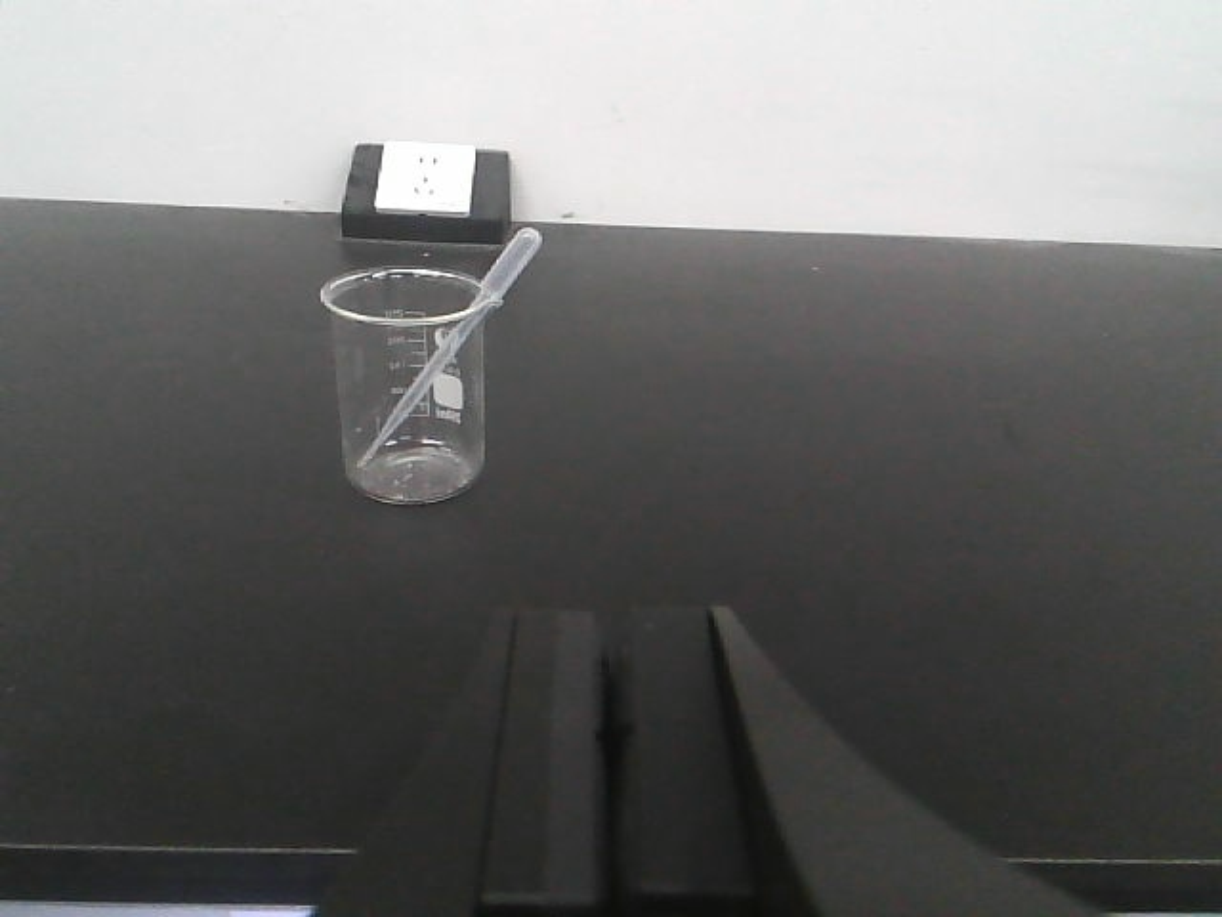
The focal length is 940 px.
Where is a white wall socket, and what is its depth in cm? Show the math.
Pixel: (426, 176)
Edges: (380, 175), (471, 181)
Span in the image = sqrt((471 - 380)^2 + (181 - 175)^2) = 91 px
Real span ≈ 8.3 cm
Distance = focal length * real span / span in the image = 940 * 8.3 / 91 = 85.7 cm
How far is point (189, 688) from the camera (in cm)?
33.1
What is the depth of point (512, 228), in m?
0.91
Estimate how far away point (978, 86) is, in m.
0.87
